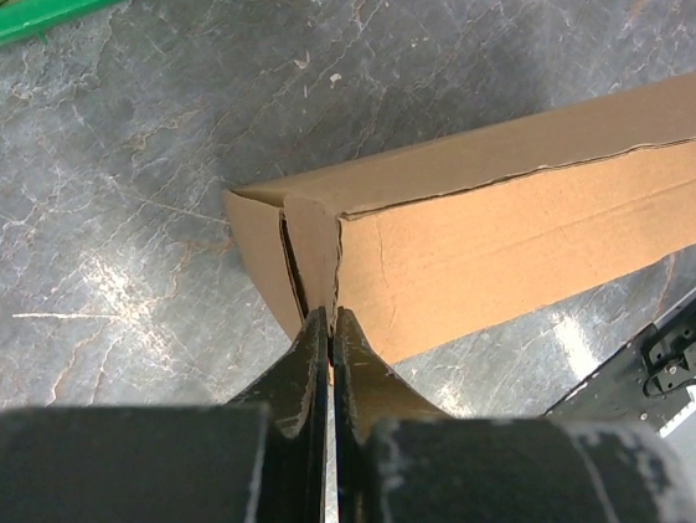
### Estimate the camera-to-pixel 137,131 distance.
About 0.297 m

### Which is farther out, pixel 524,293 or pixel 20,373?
Pixel 20,373

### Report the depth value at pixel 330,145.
About 0.340 m

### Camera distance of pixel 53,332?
About 0.304 m

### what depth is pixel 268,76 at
About 0.317 m

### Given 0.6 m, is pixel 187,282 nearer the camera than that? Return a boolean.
True

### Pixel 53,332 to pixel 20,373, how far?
About 0.033 m

